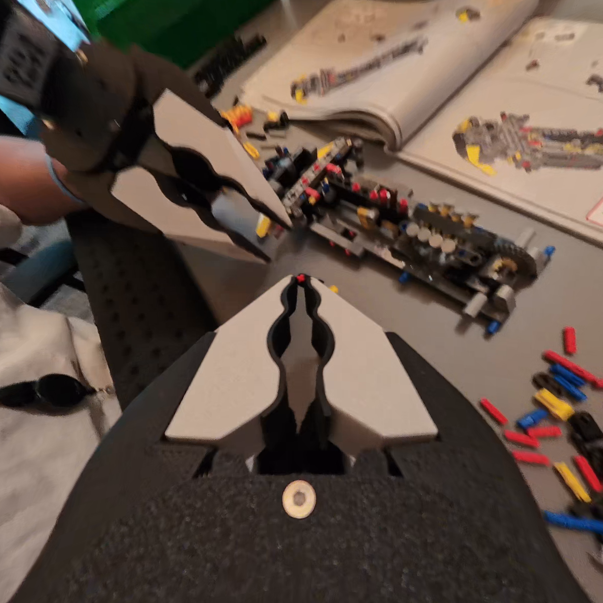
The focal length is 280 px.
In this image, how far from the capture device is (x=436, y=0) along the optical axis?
31.1 cm

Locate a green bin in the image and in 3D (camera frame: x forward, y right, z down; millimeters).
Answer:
(174, 14), at (408, -179, -406)

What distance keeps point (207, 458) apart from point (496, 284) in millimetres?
187

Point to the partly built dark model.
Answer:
(385, 221)

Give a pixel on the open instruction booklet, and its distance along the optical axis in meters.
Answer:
(510, 121), 0.231 meters

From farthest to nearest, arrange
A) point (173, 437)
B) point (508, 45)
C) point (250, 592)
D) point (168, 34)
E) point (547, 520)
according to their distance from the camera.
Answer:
point (168, 34) > point (508, 45) > point (547, 520) > point (173, 437) > point (250, 592)

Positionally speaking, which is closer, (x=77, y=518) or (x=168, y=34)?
(x=77, y=518)

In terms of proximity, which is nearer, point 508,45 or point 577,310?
point 577,310

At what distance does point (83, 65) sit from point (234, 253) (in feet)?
0.441

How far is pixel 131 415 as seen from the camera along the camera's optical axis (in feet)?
0.225

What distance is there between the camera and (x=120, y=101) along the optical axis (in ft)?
0.526

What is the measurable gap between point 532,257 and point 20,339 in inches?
15.24

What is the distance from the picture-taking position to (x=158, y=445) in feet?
0.202

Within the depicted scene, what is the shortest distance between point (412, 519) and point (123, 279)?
1.007 feet

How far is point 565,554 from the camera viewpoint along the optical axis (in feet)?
0.424

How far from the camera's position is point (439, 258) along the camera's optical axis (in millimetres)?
206

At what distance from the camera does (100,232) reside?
12.73 inches

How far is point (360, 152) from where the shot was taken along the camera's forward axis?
0.243 meters

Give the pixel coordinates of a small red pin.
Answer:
(300,278)

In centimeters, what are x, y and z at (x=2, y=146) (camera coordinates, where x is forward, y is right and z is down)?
(32.3, -33.6, -17.3)

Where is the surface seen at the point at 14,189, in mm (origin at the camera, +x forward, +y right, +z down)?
(325, -328, -127)
